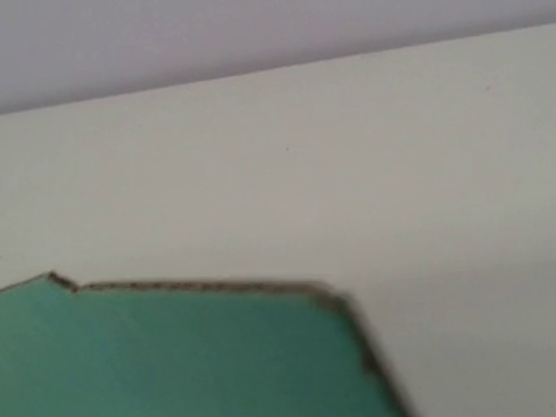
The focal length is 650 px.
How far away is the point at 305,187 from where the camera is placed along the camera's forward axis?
398mm

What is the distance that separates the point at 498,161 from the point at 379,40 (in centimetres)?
17.5

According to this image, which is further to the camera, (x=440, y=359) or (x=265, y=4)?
(x=265, y=4)

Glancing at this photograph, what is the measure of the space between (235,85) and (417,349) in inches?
11.39

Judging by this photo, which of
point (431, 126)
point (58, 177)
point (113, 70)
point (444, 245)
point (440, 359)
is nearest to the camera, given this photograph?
point (440, 359)

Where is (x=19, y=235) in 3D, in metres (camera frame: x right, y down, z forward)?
(-0.172, 0.018, 0.431)

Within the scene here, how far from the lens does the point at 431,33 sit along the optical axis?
500 mm

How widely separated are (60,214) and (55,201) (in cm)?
1.8

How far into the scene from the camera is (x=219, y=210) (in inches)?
15.79

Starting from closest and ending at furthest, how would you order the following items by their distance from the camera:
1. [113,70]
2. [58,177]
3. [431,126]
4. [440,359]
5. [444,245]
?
1. [440,359]
2. [444,245]
3. [431,126]
4. [58,177]
5. [113,70]

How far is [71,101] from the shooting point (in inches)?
22.52

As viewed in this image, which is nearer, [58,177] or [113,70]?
[58,177]

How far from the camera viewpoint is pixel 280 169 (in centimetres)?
41.7

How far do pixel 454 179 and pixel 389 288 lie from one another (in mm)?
88

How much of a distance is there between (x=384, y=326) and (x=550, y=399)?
80 millimetres

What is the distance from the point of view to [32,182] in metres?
0.477

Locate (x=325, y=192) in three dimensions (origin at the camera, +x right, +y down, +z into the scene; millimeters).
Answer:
(29, -9, 390)

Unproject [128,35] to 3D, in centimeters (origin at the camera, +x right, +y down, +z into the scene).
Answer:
(-12.0, -13.9, 52.6)

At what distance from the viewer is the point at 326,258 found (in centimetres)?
34.9

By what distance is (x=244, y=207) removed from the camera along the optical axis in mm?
398

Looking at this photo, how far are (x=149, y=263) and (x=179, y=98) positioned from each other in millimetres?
183

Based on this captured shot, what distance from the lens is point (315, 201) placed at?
1.269ft

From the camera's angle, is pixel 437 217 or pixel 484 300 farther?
pixel 437 217
